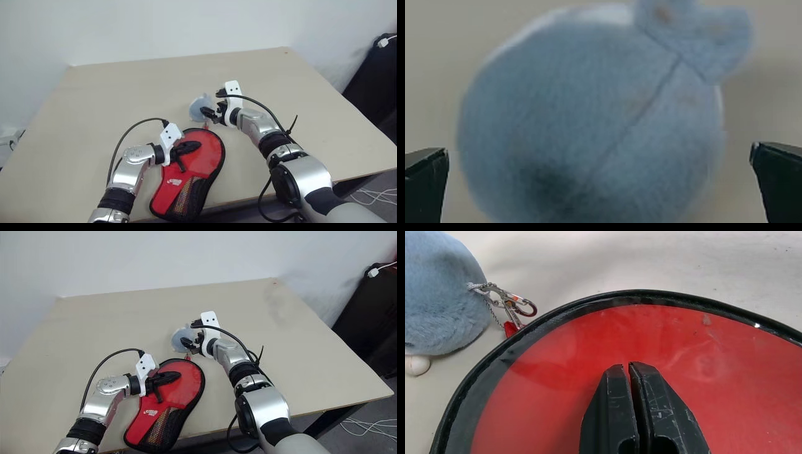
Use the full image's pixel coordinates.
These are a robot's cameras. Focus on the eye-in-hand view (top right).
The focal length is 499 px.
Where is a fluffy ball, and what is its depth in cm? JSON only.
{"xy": [593, 140], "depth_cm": 12.3}
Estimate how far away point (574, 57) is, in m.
0.132
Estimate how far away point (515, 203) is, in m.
0.129
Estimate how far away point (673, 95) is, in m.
0.128
